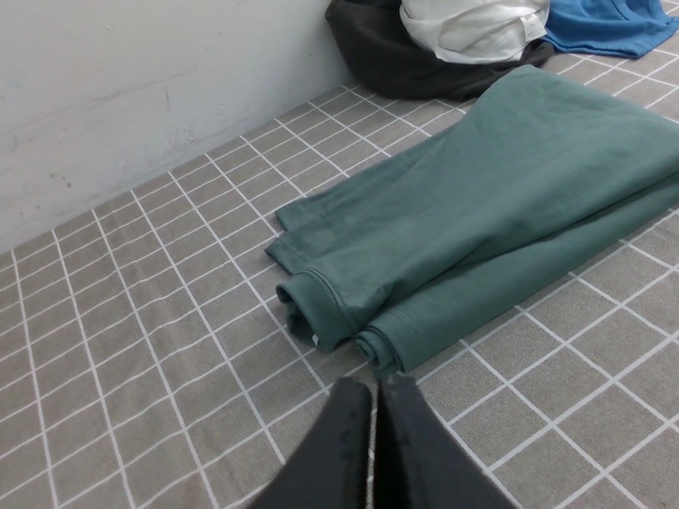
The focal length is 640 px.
straight-line distance the surface at (x=41, y=153) to the surface at (x=605, y=281) (meters): 0.572
sensor-to-surface at (x=166, y=157) distance (meters): 0.755
the surface at (x=41, y=153) distance from lens (meters): 0.689
the surface at (x=496, y=445) depth estimate (meters): 0.371
spatial distance the surface at (x=631, y=199) to the surface at (x=496, y=445) (meters): 0.218
greater camera distance (the surface at (x=207, y=401), the surface at (x=517, y=89)): surface at (x=517, y=89)
the surface at (x=631, y=199) camera range (meters): 0.466
